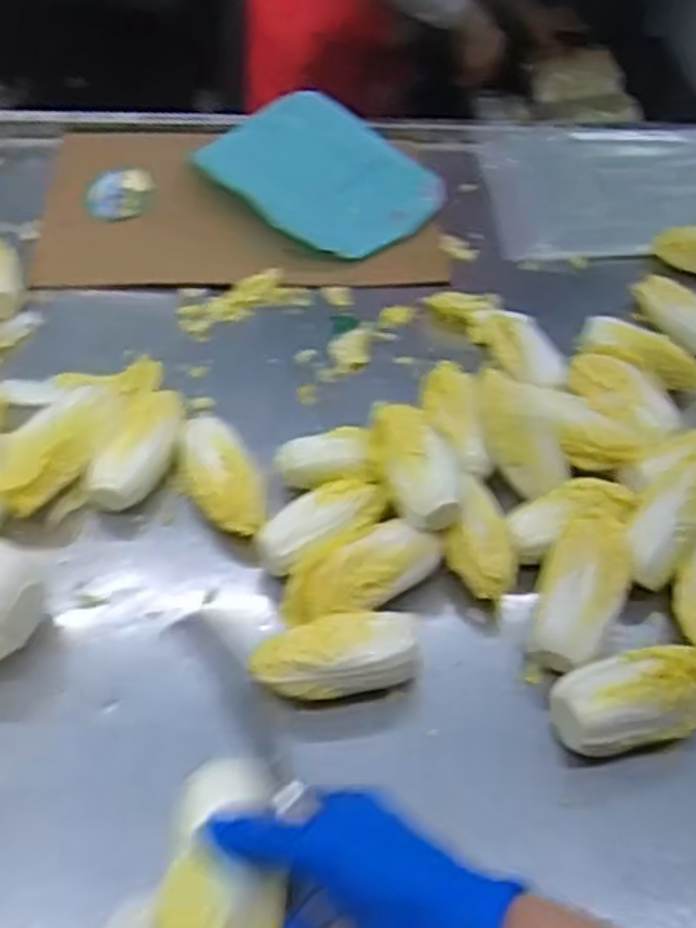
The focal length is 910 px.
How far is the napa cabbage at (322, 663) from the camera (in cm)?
61.7
